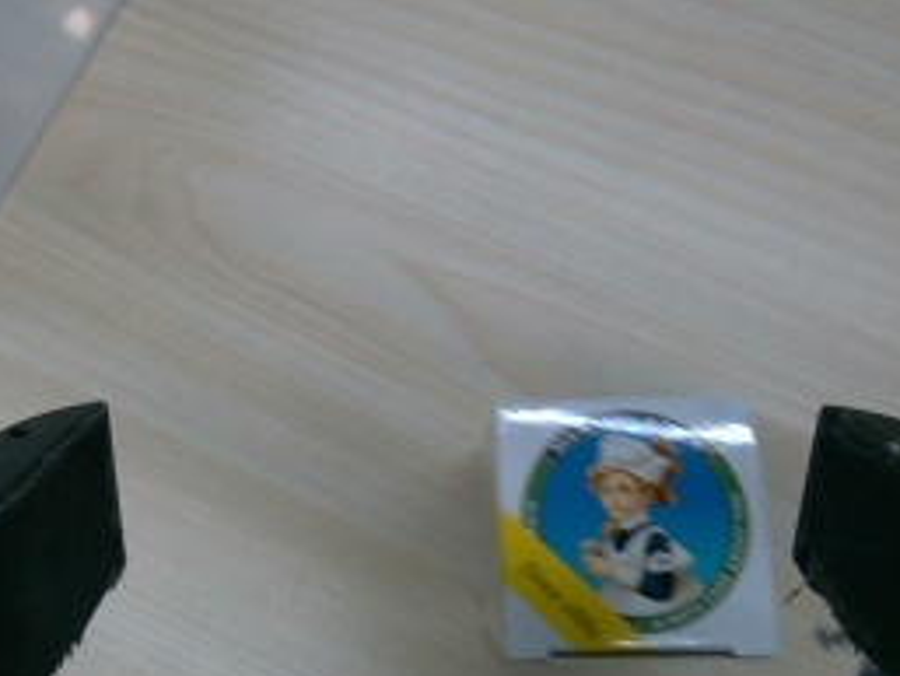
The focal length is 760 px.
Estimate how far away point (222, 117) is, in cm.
22.3
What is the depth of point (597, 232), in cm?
21.0
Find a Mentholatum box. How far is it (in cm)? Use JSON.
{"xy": [632, 523], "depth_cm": 13.0}
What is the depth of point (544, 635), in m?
0.128
